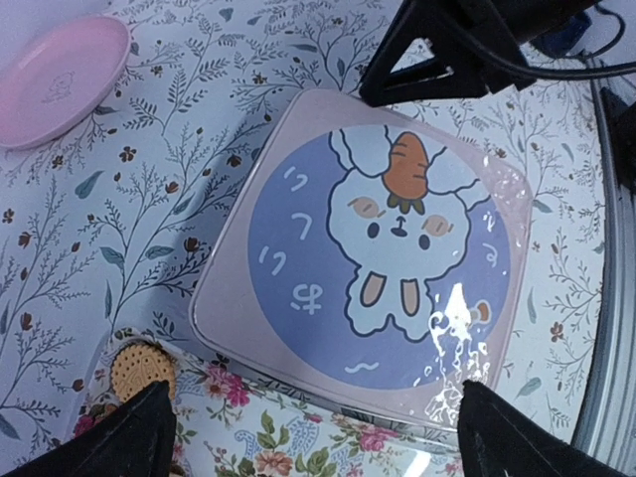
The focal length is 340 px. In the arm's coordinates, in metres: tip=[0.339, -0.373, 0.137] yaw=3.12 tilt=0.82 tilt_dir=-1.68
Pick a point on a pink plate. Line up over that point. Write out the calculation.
Pink plate: pixel (70, 69)
Going straight down, the gripper lands at: (303, 387)
Gap right in the picture: about -0.275 m
Gap up in the picture: about 0.296 m
Picture right, in the arm's axes = (cos(yaw), sin(yaw)) = (cos(3.12), sin(3.12)) = (-1.000, 0.022)
Picture up, in the arm's axes = (-sin(yaw), cos(yaw)) = (-0.022, -1.000)
Move = gap right * picture right + gap up * picture up = -0.275 * (-1.000, 0.022) + 0.296 * (-0.022, -1.000) = (0.268, -0.302) m
New position = tip + move = (0.339, -0.373) + (0.268, -0.302) = (0.607, -0.675) m
Length of the move = sqrt(0.268^2 + (-0.302)^2) = 0.404 m
Lined up to begin with (within 0.02 m)? 0.404 >= 0.02, so no
